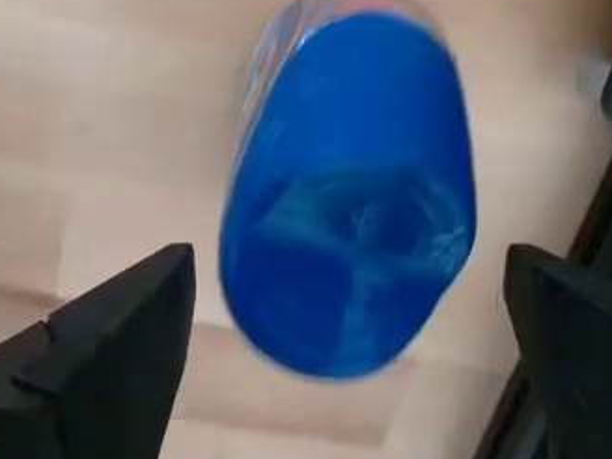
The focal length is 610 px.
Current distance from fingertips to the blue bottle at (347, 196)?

Distance is 2.5 cm.

